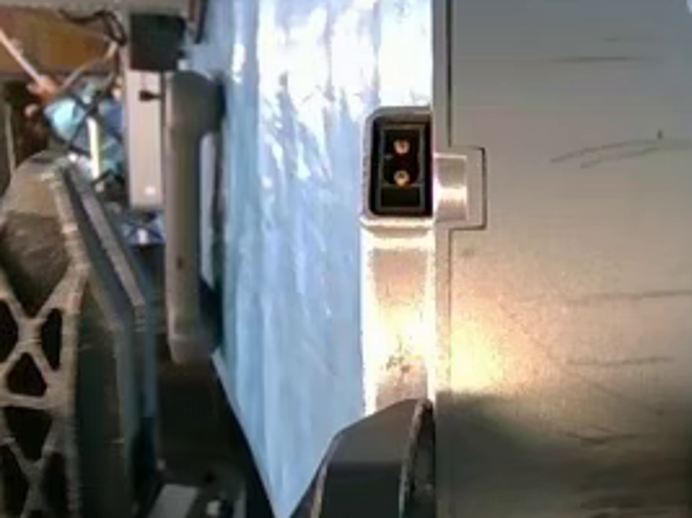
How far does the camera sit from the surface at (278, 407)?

About 20.8 inches

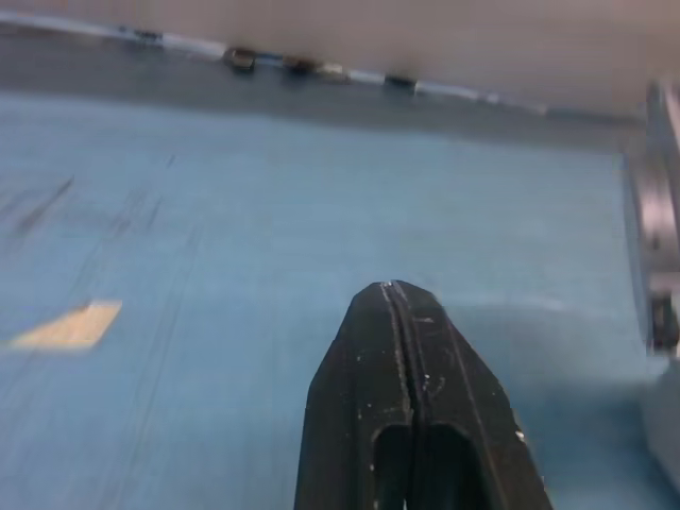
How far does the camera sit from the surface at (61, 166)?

About 11.1 inches

